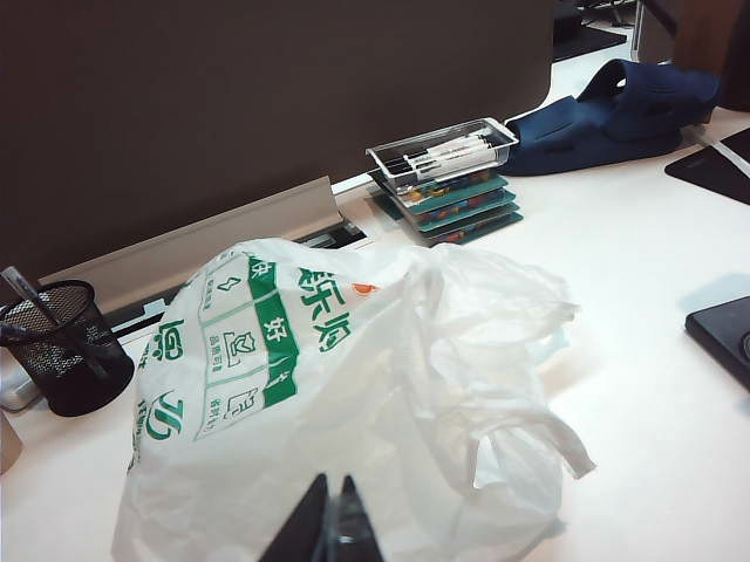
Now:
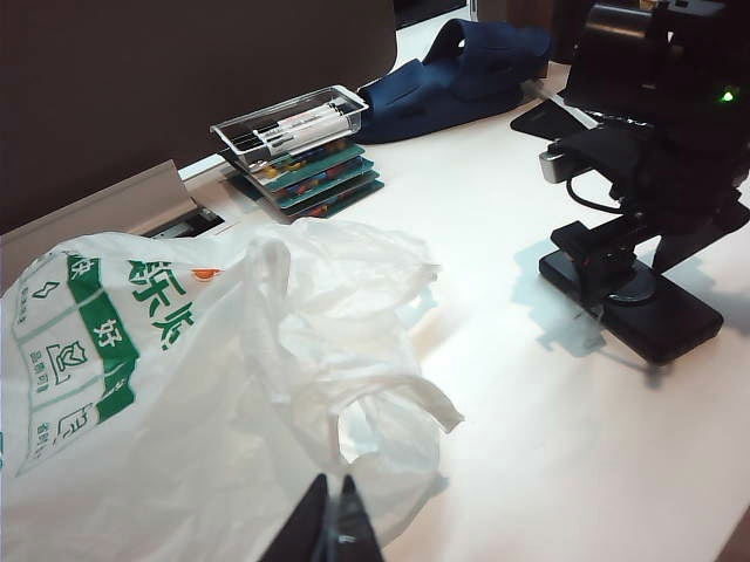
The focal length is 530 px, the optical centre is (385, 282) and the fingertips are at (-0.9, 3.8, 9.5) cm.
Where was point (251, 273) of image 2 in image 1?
[409, 295]
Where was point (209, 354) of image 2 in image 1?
[362, 362]
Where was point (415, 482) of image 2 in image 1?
[535, 521]
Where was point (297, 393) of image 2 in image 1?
[440, 414]
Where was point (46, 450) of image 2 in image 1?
[218, 422]
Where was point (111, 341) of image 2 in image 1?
[278, 336]
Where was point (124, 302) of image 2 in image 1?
[293, 304]
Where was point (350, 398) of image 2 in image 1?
[491, 427]
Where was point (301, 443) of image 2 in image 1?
[437, 460]
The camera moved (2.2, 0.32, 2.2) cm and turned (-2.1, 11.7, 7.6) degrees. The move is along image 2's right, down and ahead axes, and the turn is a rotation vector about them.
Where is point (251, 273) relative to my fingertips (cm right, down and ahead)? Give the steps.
In image 1: (409, 295)
Lens distortion: small
With the camera's turn undone = (409, 295) rotated by (2.1, -11.7, -7.6) degrees = (301, 280)
Disparity in x = 301 - 251 = 50 px
Pixels from centre = 301 - 385 = -84 px
Depth = (focal length × move right - pixels from centre × move ahead) / disparity = (530 × 2.2 - (-84) × 2.2) / 50 = (1166 - (-184.8)) / 50 = 1350.8 / 50 = 27.0 cm
Right of the camera = (x - centre x) × depth / focal length = (251 - 385) × 27.0 / 530 = -6.8 cm
Down from the camera = (y - centre y) × depth / focal length = (273 - 282) × 27.0 / 530 = -0.5 cm
Offset = (right, down, depth) - fingertips = (-6.8, -0.5, 27.0) - (-0.9, 3.8, 9.5) = (-5.9, -4.3, 17.5) cm
Is that point where the fingertips would close? no
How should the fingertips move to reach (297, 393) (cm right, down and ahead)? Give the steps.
In image 1: (440, 414)
Lens distortion: small
With the camera's turn undone = (440, 414) rotated by (2.1, -11.7, -7.6) degrees = (347, 392)
Disparity in x = 347 - 297 = 50 px
Pixels from centre = 347 - 385 = -38 px
Depth = (focal length × move right - pixels from centre × move ahead) / disparity = (530 × 2.2 - (-38) × 2.2) / 50 = (1166 - (-83.6)) / 50 = 1249.6 / 50 = 25.0 cm
Right of the camera = (x - centre x) × depth / focal length = (297 - 385) × 25.0 / 530 = -4.2 cm
Down from the camera = (y - centre y) × depth / focal length = (393 - 282) × 25.0 / 530 = 5.2 cm
Offset = (right, down, depth) - fingertips = (-4.2, 5.2, 25.0) - (-0.9, 3.8, 9.5) = (-3.3, 1.4, 15.5) cm
Is that point where the fingertips would close? no
